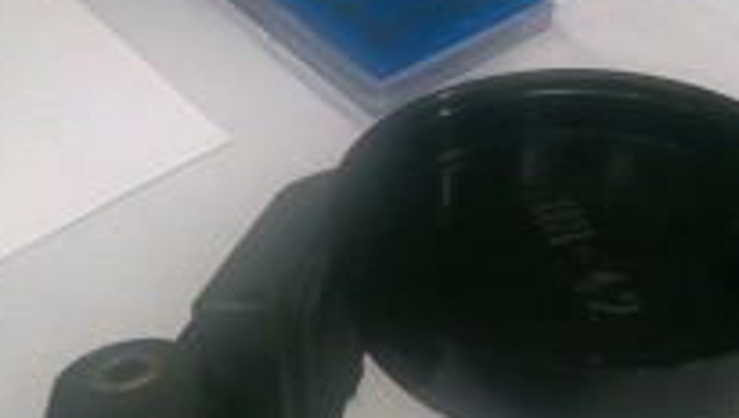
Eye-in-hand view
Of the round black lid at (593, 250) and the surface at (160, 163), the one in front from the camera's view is the round black lid at (593, 250).
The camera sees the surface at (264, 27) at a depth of 0.267 metres.
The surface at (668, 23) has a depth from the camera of 0.297 metres.
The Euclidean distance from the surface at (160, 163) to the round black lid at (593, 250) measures 0.148 metres.
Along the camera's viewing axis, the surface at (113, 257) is 0.203 metres out.
